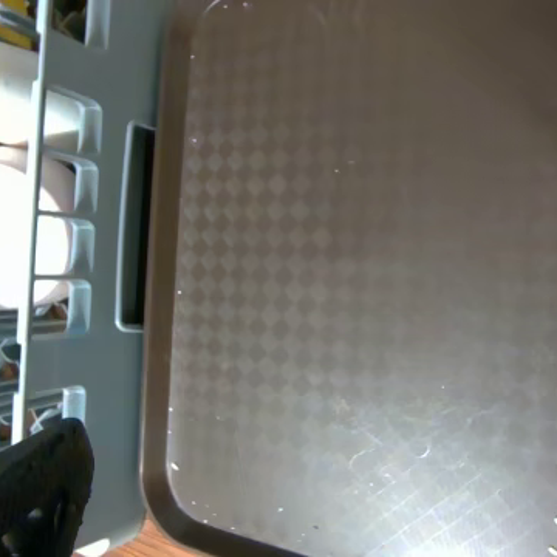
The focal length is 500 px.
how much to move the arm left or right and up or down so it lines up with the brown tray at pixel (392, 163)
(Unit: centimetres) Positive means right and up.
(+3.8, +0.7)
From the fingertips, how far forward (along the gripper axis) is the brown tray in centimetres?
23.7
